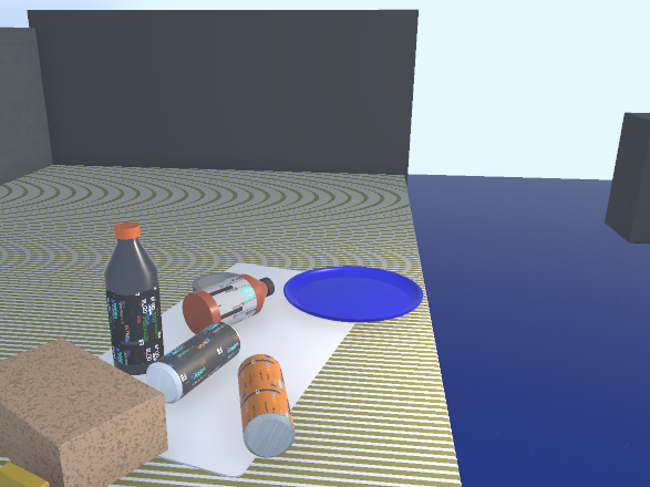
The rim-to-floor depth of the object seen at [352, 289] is 14 millimetres.
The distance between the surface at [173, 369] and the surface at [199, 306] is 176 millimetres.
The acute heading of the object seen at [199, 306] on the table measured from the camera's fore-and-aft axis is 38 deg.
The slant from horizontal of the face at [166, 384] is 90 deg.
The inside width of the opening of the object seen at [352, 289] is 221 millimetres.
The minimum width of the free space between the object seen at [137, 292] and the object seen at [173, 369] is 32 millimetres.
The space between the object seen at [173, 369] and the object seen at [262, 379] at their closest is 40 millimetres.
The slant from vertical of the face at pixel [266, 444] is 0 deg.
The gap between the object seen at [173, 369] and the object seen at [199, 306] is 28 millimetres.
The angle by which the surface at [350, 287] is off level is 0 deg.
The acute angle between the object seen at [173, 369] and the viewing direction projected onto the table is 25 deg.
